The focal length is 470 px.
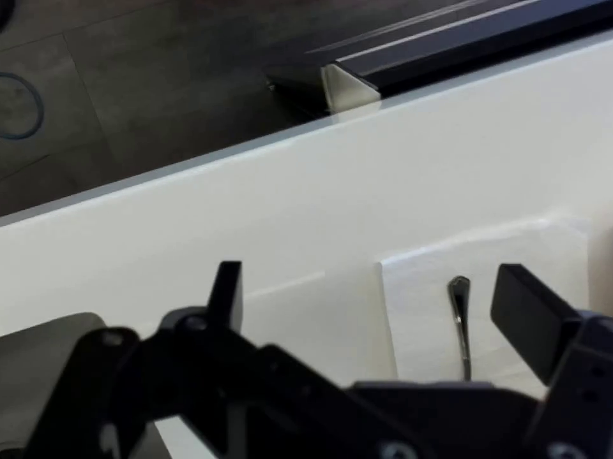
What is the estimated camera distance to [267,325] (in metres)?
0.408

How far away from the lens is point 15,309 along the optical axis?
376mm

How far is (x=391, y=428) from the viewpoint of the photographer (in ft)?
0.244

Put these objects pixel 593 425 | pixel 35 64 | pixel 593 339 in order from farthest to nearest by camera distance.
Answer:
pixel 35 64, pixel 593 339, pixel 593 425

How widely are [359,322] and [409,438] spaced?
352 mm

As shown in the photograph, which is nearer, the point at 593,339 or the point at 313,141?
the point at 593,339

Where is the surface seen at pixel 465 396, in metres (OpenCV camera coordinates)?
(0.031, 0.033, 0.095)

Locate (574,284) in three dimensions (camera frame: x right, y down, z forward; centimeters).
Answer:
(23.7, 4.9, 43.2)

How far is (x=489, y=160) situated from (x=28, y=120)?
3.936ft

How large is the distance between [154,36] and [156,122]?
21.3cm

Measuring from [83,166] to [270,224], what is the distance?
104.5cm

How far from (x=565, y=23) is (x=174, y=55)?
3.252 feet

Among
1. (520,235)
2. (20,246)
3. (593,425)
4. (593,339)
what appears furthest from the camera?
(520,235)

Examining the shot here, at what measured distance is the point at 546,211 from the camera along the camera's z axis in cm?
40.5

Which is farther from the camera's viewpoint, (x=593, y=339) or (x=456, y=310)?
(x=456, y=310)

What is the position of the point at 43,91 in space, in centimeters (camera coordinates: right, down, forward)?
(-67.5, -35.4, 116.2)

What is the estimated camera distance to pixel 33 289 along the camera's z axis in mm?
372

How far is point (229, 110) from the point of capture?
1.248m

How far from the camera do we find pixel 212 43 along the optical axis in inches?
46.82

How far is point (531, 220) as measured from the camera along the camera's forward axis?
1.332 feet

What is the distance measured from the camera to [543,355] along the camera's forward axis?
0.135 metres

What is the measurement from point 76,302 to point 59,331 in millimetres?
42

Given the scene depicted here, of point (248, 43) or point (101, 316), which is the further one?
point (248, 43)
